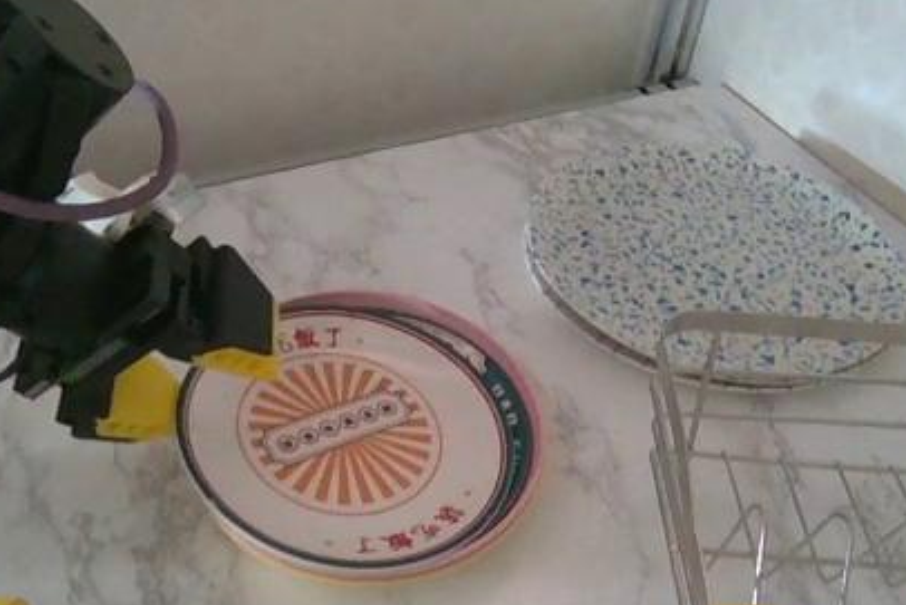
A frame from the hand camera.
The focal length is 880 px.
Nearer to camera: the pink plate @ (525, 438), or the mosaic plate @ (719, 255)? The pink plate
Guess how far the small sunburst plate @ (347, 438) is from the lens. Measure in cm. 48.5 cm
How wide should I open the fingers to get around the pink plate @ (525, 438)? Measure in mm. 194 mm
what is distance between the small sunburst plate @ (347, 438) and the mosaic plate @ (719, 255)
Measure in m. 0.305 m
